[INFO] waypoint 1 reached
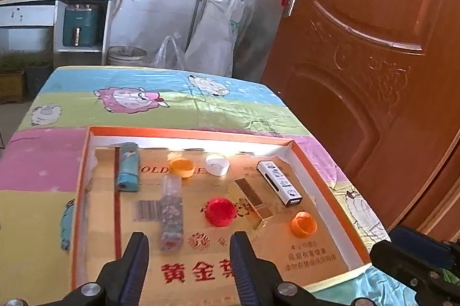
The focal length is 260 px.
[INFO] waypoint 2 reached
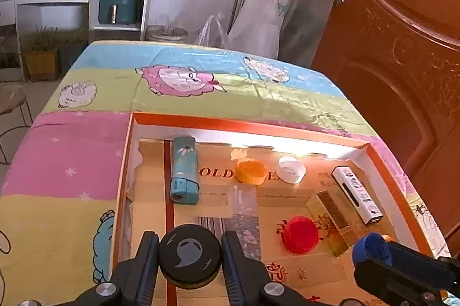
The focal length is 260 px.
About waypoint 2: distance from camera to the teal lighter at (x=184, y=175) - 0.22 meters
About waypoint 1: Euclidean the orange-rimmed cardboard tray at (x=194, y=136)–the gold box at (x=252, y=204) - 0.13 meters
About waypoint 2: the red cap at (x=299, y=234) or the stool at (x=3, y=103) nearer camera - the red cap
